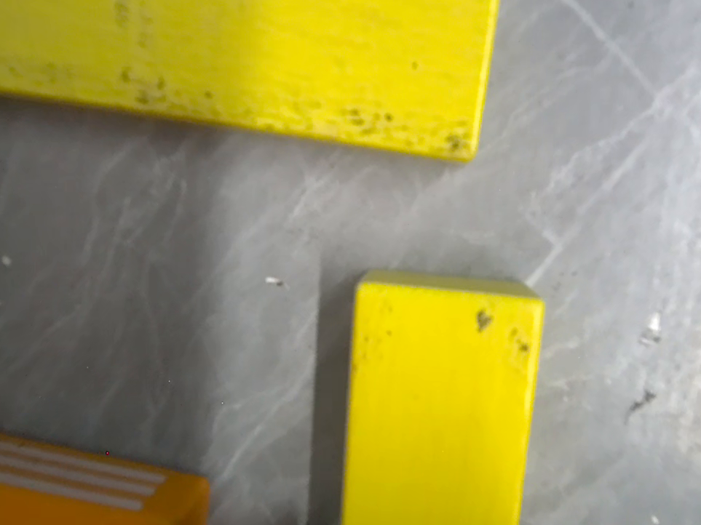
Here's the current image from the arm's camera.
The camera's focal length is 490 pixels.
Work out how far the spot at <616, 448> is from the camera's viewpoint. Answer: 3.3 inches
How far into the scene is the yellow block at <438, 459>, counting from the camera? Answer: 3.0 inches
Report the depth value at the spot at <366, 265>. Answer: 3.5 inches
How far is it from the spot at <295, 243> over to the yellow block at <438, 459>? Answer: 1.7 inches
